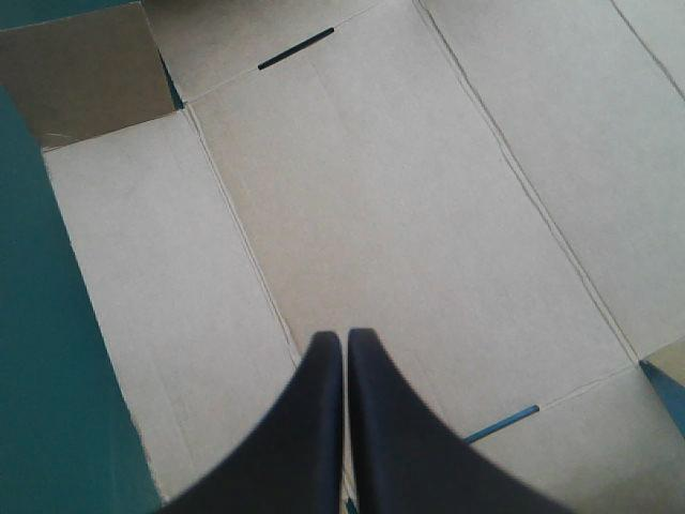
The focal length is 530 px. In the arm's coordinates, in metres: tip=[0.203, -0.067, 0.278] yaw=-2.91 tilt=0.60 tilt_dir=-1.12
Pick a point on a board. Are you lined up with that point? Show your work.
Board: at (407, 214)
Spot straight below the gripper: (395, 355)
Gap right in the picture ≈ 0.013 m
Gap up in the picture ≈ 0.088 m
Picture right, in the arm's axes = (cos(yaw), sin(yaw)) = (cos(-2.91), sin(-2.91)) = (-0.973, -0.230)
Picture up, in the arm's axes = (-sin(yaw), cos(yaw)) = (0.230, -0.973)
Move = gap right × picture right + gap up × picture up = 0.013 × (-0.973, -0.230) + 0.088 × (0.230, -0.973) = (0.008, -0.089) m
Goal = tip + move = (0.203, -0.067) + (0.008, -0.089) = (0.211, -0.156) m
Length of the move = √(0.008² + (-0.089)²) = 0.089 m
Lined up (within 0.02 m)? 0.089 ≥ 0.02, so no
